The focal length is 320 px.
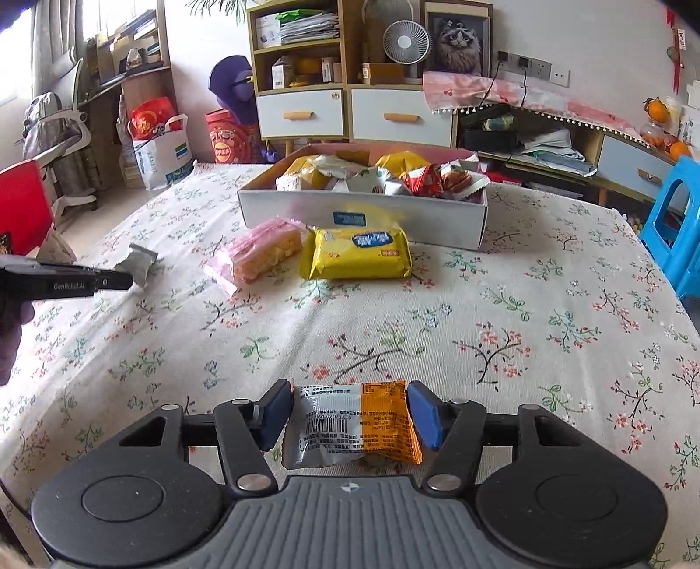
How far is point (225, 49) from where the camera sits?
1.138m

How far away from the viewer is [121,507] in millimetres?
39

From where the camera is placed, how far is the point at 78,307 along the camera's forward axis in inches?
10.21

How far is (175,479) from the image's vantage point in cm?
5.1

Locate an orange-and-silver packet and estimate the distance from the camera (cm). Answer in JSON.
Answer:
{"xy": [350, 426], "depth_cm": 11.7}

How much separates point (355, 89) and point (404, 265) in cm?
102.0

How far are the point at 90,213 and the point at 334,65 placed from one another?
160.1cm

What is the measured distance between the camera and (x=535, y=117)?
2.834 ft

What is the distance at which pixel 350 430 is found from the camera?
0.383ft

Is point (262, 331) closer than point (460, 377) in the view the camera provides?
No

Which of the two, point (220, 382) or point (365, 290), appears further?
point (365, 290)

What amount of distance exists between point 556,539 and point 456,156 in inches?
17.66

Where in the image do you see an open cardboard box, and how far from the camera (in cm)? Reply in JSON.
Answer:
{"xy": [363, 219], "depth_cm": 29.4}

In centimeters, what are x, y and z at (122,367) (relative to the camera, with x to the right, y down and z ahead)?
(-17.5, 4.4, 20.0)

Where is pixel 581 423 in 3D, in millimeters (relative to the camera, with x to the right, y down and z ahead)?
(139, 68, 152)

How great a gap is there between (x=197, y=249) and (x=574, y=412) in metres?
0.367

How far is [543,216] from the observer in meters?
0.348

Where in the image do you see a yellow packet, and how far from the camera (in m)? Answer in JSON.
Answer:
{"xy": [358, 254], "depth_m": 0.248}

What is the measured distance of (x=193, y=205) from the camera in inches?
16.54

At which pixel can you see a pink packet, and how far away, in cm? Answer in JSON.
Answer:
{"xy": [262, 254], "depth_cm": 26.9}

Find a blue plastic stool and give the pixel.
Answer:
(673, 227)

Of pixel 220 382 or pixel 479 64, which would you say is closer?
pixel 220 382
